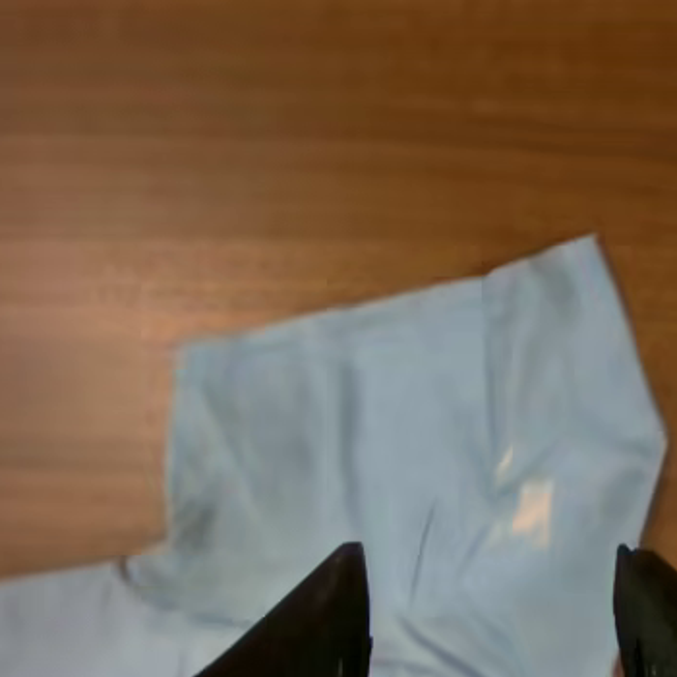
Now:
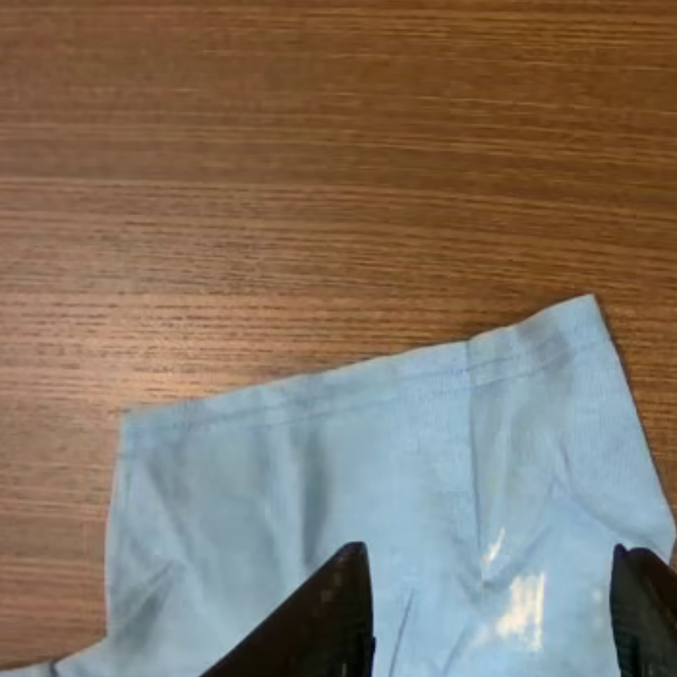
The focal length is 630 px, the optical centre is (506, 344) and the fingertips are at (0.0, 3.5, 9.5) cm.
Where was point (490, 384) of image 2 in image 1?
[503, 315]
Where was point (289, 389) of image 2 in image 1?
[324, 322]
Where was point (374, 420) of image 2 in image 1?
[400, 348]
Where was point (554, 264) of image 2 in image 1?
[559, 207]
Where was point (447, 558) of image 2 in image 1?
[465, 467]
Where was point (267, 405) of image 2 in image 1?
[305, 336]
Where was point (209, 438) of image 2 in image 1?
[255, 366]
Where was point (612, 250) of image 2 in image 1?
[609, 195]
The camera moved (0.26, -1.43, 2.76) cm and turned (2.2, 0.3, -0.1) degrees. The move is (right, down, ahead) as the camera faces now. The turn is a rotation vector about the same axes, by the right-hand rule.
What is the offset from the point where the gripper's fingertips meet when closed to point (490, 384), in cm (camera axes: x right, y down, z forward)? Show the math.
In image 1: (503, 315)
Lens distortion: small
Without the rotation = (503, 315) rotated by (-2.2, -0.3, 0.1) degrees = (500, 339)
Disparity in y = 339 - 384 = -45 px
Pixels from centre = 339 - 344 = -5 px
Depth = (focal length · move down - pixels from centre · move ahead) / disparity = (630 · (-1.43) - (-5) · 2.76) / (-45) = (-900.9 - (-13.8)) / (-45) = -887.1 / (-45) = 19.7 cm
Right of the camera = (x - centre x) · depth / focal length = (490 - 506) · 19.7 / 630 = -0.5 cm
Down from the camera = (y - centre y) · depth / focal length = (384 - 344) · 19.7 / 630 = 1.3 cm
Offset = (right, down, depth) - fingertips = (-0.5, 1.3, 19.7) - (0.0, 3.5, 9.5) = (-0.5, -2.2, 10.2) cm
Is that point where the fingertips would close? no
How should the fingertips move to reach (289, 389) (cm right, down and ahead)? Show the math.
In image 1: (324, 322)
Lens distortion: small
Without the rotation = (324, 322) rotated by (-2.2, -0.3, 0.1) degrees = (321, 346)
Disparity in y = 346 - 389 = -43 px
Pixels from centre = 346 - 344 = 2 px
Depth = (focal length · move down - pixels from centre · move ahead) / disparity = (630 · (-1.43) - 2 · 2.76) / (-43) = (-900.9 - 5.52) / (-43) = -906.42 / (-43) = 21.1 cm
Right of the camera = (x - centre x) · depth / focal length = (289 - 506) · 21.1 / 630 = -7.3 cm
Down from the camera = (y - centre y) · depth / focal length = (389 - 344) · 21.1 / 630 = 1.5 cm
Offset = (right, down, depth) - fingertips = (-7.3, 1.5, 21.1) - (0.0, 3.5, 9.5) = (-7.3, -2.0, 11.6) cm
Is that point where the fingertips would close? no
